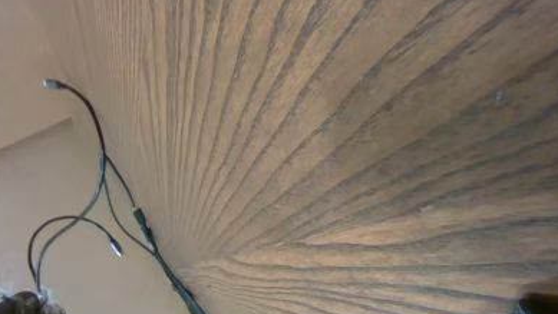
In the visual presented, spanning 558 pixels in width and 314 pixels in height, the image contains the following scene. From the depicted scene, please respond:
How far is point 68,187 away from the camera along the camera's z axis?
3.305ft

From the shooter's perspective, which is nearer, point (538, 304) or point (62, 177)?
point (538, 304)

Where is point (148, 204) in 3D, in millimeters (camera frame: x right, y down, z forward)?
(-140, 51, 505)

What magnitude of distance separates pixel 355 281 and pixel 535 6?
0.114 metres

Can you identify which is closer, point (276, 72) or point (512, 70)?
point (512, 70)

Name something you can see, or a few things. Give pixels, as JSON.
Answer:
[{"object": "cables", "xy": [118, 214]}]

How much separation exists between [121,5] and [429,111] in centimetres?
18.2

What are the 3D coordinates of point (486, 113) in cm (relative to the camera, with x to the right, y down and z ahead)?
(3.5, -0.7, 7.8)

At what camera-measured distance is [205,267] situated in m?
0.395

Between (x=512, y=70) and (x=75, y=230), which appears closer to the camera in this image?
(x=512, y=70)

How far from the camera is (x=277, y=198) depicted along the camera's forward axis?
179 millimetres

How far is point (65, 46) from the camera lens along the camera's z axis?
453 mm

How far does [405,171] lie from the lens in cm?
10.5

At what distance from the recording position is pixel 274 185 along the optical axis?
0.570 feet

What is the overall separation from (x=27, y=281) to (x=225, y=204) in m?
0.878

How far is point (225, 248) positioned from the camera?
0.969ft

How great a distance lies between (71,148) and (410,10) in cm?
106.3

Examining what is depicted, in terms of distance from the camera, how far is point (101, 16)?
266mm
